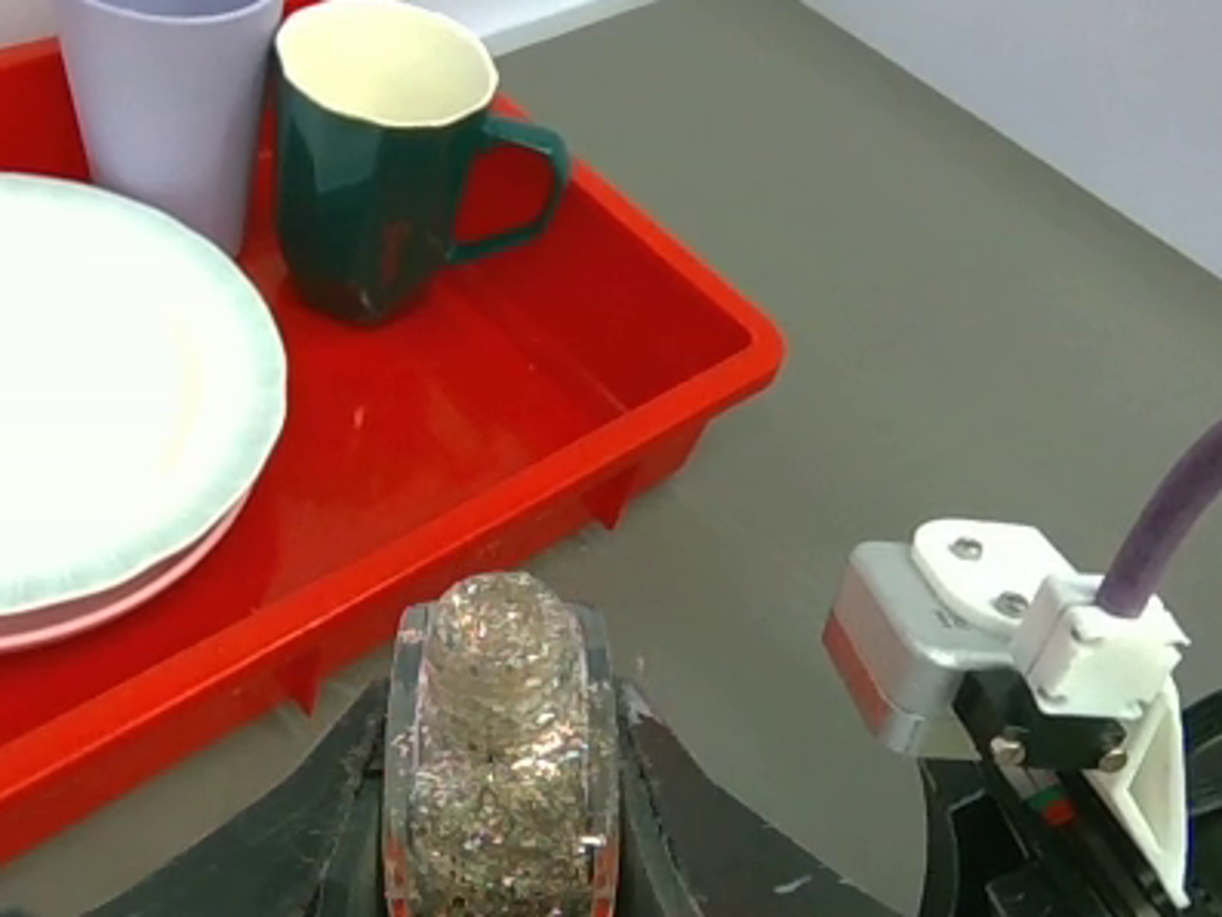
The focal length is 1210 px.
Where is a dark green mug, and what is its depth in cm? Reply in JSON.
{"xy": [389, 115], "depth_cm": 46.6}
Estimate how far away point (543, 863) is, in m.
0.103
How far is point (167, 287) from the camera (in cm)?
45.7
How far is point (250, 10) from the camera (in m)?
0.424
